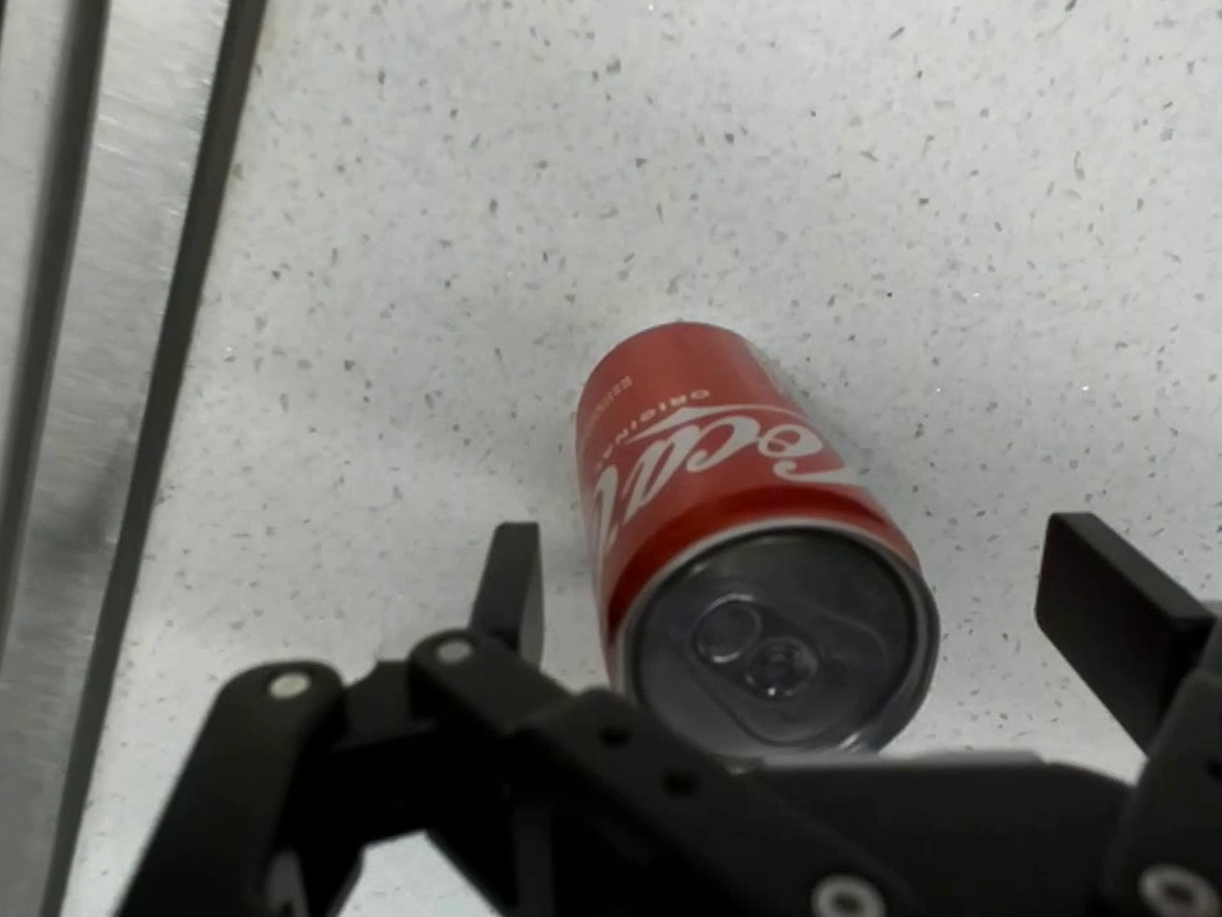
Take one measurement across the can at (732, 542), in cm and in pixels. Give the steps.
True size ≈ 5.2 cm
Edges: (594, 561), (893, 520)
Apparent size = sqrt((893 - 594)^2 + (561 - 520)^2) = 302 px
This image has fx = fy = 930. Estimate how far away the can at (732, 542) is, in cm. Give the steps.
Depth = focal length * true size / apparent size = 930 * 5.2 / 302 = 16.0 cm
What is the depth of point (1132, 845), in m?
0.075
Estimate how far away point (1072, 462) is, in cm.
26.3
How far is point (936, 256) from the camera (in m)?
0.236
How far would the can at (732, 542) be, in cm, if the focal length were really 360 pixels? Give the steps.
Depth = focal length * true size / apparent size = 360 * 5.2 / 302 = 6.2 cm
